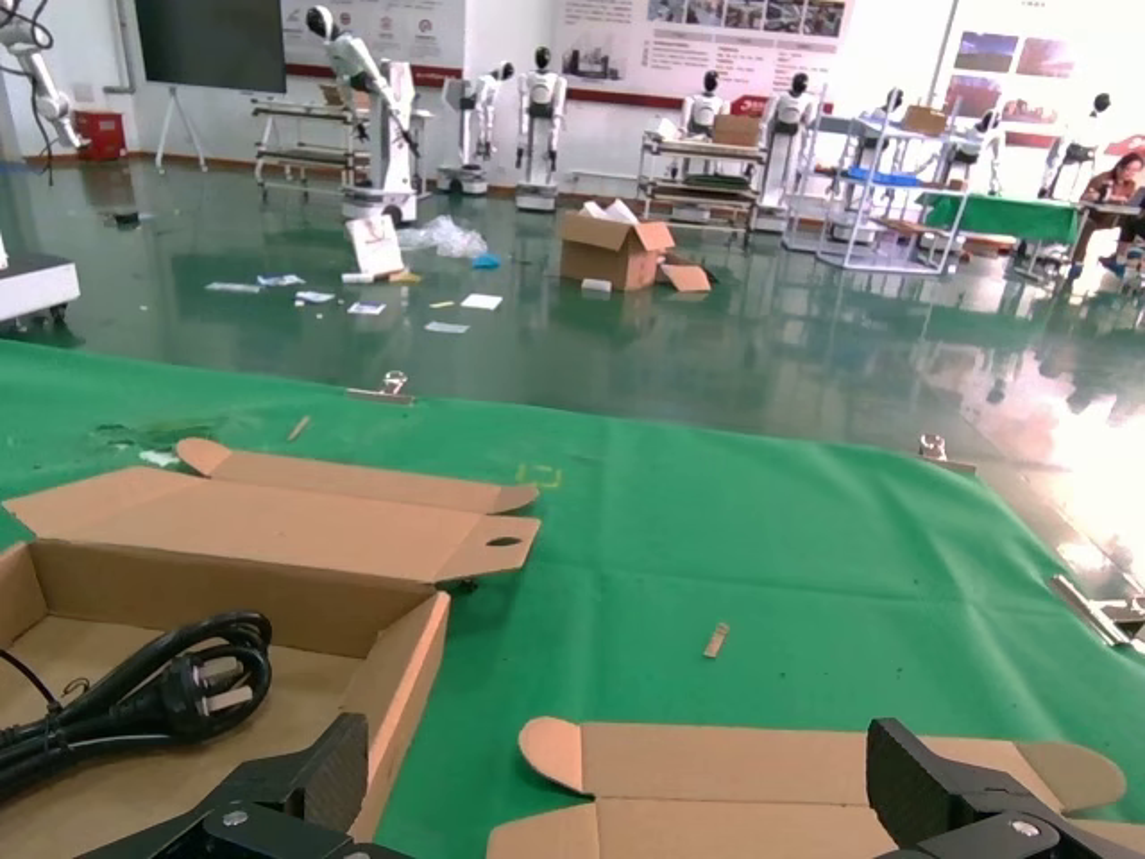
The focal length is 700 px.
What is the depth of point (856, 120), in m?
5.177
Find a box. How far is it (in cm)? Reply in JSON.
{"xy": [614, 251], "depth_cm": 410.7}
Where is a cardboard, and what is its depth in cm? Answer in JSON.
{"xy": [734, 129], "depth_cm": 545.4}
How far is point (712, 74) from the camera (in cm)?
538.1
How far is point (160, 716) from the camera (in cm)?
32.4
